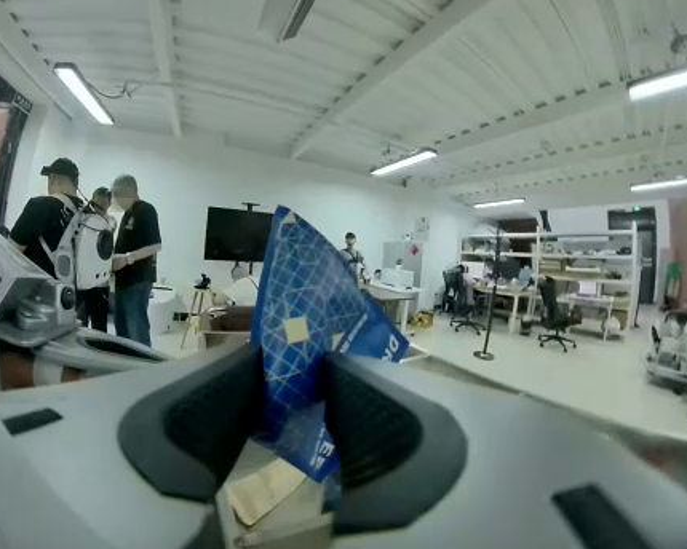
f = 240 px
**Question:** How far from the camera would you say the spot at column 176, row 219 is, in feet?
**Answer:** About 8.6 ft

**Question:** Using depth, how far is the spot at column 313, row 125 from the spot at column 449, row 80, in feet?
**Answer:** About 5.4 ft

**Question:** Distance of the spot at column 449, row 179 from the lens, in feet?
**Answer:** About 13.8 ft

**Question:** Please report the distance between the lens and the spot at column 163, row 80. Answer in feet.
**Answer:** About 4.3 ft

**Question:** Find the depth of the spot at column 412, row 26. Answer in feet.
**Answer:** About 3.7 ft

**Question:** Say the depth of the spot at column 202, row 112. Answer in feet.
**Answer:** About 7.2 ft

